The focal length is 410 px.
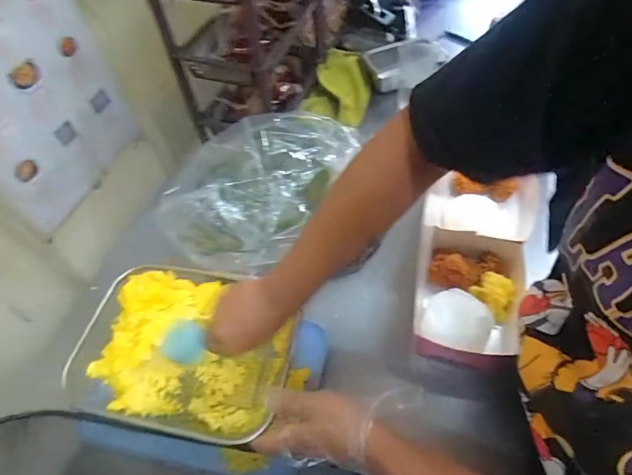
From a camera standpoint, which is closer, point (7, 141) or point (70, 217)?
point (7, 141)

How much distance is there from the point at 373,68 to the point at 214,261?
52.7cm

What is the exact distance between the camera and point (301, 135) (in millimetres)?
672

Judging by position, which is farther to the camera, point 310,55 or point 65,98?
point 310,55

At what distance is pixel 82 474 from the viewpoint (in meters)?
0.51

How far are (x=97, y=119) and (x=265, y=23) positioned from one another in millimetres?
359

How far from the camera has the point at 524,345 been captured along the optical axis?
0.39 meters

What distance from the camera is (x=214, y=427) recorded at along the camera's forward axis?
494mm

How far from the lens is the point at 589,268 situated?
30.8 centimetres

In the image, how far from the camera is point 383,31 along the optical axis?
929 millimetres

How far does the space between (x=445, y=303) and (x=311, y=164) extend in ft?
0.98

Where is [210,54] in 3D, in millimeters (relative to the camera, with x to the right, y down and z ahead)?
(-188, -326, 734)

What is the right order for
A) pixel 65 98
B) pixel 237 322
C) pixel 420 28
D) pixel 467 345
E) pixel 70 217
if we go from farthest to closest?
pixel 420 28, pixel 70 217, pixel 65 98, pixel 467 345, pixel 237 322

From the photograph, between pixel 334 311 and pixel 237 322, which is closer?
pixel 237 322

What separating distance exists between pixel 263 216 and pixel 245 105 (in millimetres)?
314

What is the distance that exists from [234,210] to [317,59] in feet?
1.56

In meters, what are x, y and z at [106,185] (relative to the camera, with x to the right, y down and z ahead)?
(-0.415, -0.103, 0.815)

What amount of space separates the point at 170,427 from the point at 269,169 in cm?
38.4

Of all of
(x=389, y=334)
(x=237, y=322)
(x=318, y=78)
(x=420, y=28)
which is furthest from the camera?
(x=420, y=28)

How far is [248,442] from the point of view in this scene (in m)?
0.46

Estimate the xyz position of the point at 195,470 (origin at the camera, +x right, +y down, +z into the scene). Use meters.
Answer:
(-0.142, 0.276, 0.486)

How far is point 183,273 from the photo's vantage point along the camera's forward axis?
60.3 centimetres

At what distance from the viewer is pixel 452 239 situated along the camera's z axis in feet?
1.97
